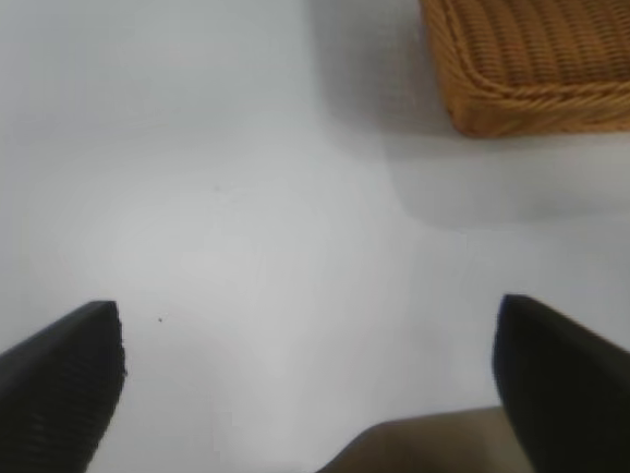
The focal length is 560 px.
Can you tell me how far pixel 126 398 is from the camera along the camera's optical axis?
1.093ft

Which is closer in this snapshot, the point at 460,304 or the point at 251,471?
the point at 251,471

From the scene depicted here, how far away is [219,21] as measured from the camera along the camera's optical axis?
442mm

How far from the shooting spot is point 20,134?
39.3cm

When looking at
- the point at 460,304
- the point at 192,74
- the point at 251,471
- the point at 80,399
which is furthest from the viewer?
the point at 192,74

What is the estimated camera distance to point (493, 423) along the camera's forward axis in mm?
345

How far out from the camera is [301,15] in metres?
0.450

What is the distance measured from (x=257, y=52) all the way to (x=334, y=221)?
5.99 inches

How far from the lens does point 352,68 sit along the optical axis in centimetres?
43.5

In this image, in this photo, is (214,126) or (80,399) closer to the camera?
(80,399)

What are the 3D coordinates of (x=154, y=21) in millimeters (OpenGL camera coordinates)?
(-126, 168, -437)

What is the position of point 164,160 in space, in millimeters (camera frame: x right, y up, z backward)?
(-106, 53, -393)

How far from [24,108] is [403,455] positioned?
344 millimetres

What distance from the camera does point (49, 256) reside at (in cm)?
36.2

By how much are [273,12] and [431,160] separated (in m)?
0.177

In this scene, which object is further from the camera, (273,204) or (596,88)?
(273,204)

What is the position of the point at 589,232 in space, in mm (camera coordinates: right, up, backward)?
(192, 3, -398)

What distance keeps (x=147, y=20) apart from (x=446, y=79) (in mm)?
238

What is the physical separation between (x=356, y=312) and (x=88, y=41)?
0.286 metres

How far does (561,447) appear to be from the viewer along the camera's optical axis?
0.099 m

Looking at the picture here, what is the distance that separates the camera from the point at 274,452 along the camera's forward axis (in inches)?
12.94

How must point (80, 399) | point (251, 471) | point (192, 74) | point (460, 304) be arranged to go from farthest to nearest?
point (192, 74)
point (460, 304)
point (251, 471)
point (80, 399)

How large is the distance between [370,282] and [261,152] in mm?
122
